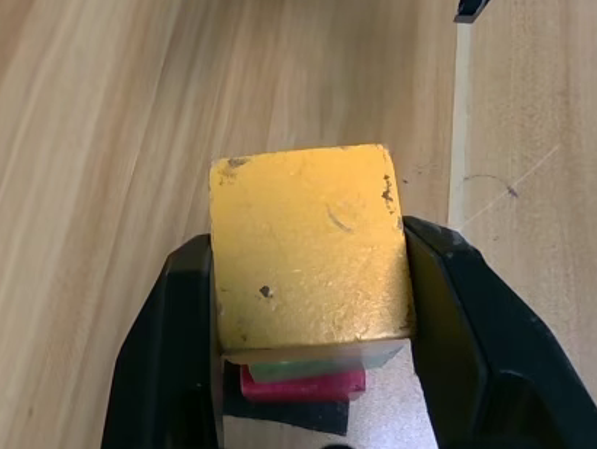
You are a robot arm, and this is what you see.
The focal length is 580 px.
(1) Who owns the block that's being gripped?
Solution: Can't tell from the photo.
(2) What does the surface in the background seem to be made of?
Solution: It looks like wood or a wood-effect material, with a visible grain.
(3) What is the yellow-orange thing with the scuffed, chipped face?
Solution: It is a painted block, held between the gripper's dark fingers.
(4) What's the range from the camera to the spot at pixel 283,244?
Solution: 11.8 cm
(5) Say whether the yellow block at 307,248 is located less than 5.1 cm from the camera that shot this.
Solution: No
